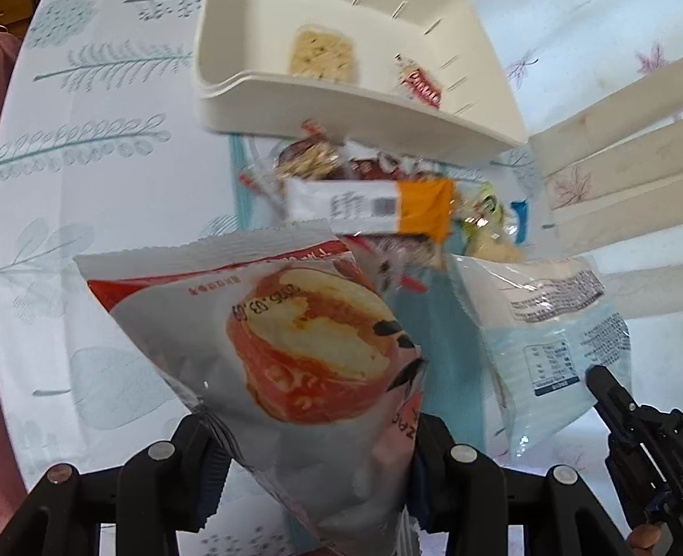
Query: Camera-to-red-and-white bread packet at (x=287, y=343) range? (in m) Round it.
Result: 0.08 m
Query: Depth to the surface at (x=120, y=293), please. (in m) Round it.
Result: 0.07 m
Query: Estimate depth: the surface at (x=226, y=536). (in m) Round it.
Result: 0.21 m
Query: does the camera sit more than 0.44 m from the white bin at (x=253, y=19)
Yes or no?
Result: no
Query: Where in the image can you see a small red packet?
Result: (x=420, y=83)
